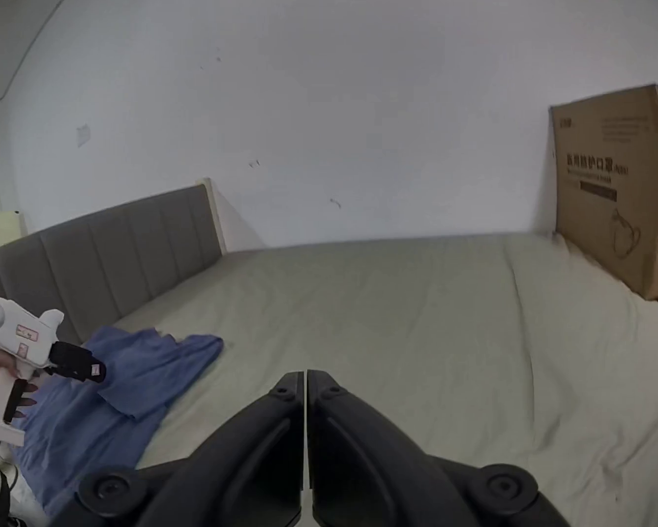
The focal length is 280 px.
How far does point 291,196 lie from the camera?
3.802 feet

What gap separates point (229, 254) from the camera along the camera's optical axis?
1.275 metres

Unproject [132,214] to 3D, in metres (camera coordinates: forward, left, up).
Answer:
(0.786, 0.670, 0.169)

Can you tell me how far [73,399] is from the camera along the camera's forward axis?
33.6 centimetres

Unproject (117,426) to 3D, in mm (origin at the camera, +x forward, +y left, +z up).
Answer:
(315, 338, -271)

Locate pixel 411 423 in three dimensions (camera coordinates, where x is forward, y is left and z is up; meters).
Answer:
(0.313, -0.109, -0.205)

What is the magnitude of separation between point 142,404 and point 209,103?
125.2cm

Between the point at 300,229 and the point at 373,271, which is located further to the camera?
the point at 300,229

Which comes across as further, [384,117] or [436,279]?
[384,117]

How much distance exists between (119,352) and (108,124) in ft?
5.315

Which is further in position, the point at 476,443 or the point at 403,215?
the point at 403,215

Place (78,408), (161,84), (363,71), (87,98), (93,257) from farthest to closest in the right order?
1. (87,98)
2. (161,84)
3. (363,71)
4. (93,257)
5. (78,408)

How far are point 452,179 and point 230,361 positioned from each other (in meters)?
0.961

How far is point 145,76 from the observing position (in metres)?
1.096

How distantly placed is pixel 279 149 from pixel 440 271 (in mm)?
805

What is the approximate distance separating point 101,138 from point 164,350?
1.724 meters

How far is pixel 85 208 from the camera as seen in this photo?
5.158 feet

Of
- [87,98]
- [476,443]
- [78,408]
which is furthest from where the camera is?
[87,98]

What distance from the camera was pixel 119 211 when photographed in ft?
2.435

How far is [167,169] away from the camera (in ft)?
4.159

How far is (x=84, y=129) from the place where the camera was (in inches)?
52.12

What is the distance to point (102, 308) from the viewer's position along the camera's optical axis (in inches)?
25.91

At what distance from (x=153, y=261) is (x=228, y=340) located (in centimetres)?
55.1
